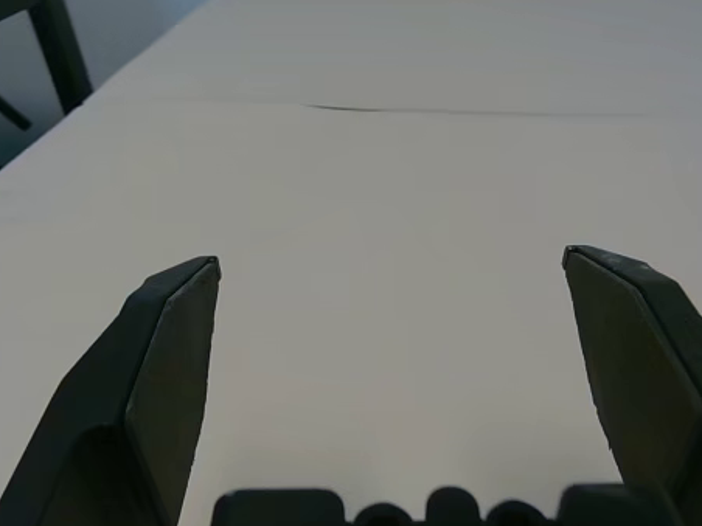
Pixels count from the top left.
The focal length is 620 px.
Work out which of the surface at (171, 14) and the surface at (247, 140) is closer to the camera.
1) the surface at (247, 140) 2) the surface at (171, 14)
1)
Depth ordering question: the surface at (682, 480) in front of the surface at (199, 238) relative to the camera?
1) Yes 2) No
1)
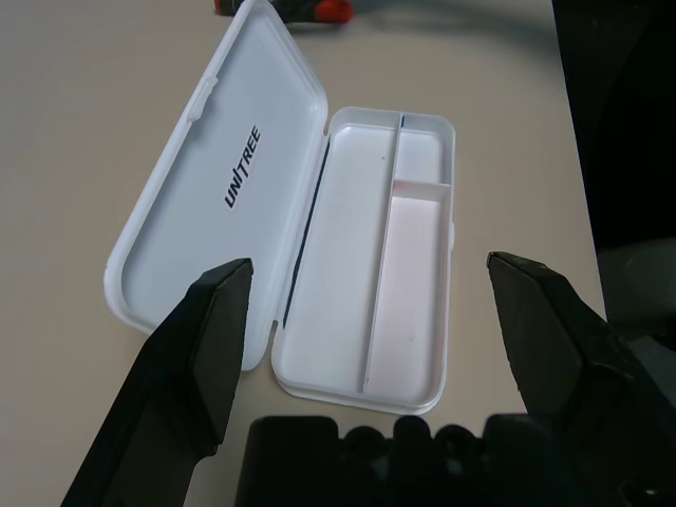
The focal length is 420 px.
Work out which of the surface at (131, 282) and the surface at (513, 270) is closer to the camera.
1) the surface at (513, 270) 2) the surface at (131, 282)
1)
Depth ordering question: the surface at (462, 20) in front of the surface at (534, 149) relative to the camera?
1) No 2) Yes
1)
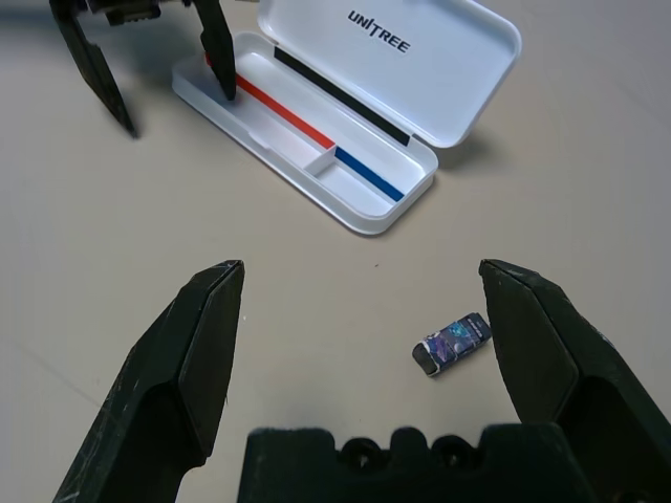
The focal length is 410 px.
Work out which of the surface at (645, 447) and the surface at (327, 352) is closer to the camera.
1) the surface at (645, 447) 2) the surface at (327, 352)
1)
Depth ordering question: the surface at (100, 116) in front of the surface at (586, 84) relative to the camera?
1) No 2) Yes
2)
